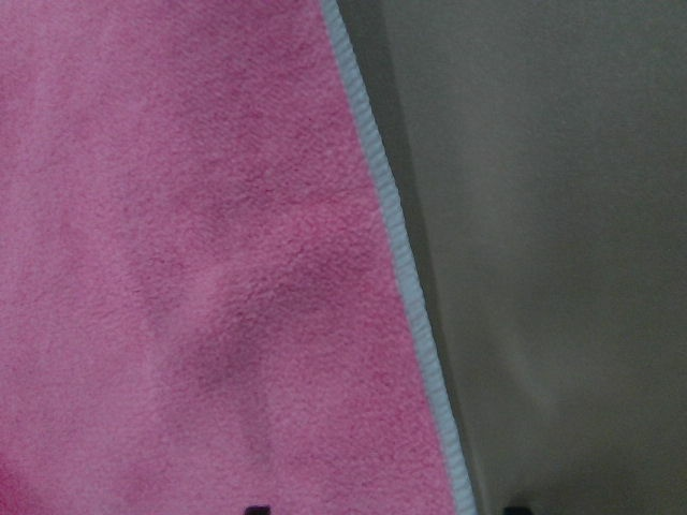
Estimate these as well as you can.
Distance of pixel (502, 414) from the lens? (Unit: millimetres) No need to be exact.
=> 144
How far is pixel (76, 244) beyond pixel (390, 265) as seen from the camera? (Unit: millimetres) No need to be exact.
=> 43
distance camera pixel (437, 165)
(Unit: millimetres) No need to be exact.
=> 142
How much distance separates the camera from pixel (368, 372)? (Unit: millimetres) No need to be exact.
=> 152
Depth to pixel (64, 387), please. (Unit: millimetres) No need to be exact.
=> 201
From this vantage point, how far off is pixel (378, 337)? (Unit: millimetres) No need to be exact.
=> 150
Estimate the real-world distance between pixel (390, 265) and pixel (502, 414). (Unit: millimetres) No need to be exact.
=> 54
